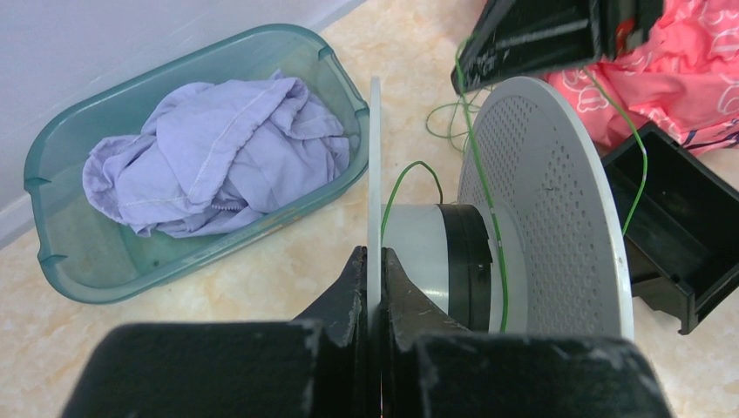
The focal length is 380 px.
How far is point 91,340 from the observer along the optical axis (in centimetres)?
42.1

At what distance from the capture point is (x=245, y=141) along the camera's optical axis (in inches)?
15.90

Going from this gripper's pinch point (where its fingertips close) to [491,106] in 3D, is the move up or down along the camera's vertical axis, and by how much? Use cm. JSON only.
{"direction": "up", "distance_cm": 7.0}

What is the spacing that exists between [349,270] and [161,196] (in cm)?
36.4

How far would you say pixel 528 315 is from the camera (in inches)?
5.82

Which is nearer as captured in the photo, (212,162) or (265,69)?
(212,162)

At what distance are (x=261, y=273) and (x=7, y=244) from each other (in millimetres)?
337

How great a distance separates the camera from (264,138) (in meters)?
0.417

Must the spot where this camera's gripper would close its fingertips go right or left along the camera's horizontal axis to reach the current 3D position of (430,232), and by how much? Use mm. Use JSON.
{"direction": "right", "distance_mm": 23}

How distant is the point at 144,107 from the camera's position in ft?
1.525

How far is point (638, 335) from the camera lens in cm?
39.4

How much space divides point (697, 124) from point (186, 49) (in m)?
0.610

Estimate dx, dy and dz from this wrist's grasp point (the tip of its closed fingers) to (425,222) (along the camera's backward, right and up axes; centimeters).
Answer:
(-1.4, 2.2, 1.4)

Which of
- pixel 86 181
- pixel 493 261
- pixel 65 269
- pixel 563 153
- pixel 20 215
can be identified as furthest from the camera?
pixel 20 215

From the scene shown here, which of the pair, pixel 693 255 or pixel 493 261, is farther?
pixel 693 255

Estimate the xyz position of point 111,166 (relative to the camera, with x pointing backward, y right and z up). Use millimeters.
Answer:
(-422, -300, 48)

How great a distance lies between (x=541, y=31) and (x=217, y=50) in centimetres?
39.5

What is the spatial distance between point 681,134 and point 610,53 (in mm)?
306

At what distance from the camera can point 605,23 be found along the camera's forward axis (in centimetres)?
18.5

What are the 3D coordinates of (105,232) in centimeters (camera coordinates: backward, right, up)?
(-46.0, -33.4, -2.8)

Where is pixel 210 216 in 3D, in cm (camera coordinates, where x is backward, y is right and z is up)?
(-43.3, -19.1, -0.8)

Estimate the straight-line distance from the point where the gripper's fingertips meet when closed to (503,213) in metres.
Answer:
0.063

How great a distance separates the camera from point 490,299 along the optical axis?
5.88 inches

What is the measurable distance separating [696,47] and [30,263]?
792mm

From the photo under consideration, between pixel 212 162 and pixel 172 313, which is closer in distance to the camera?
pixel 212 162

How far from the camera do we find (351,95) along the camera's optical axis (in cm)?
42.0

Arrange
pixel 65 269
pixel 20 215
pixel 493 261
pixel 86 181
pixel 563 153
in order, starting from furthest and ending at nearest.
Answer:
pixel 20 215 → pixel 86 181 → pixel 65 269 → pixel 493 261 → pixel 563 153
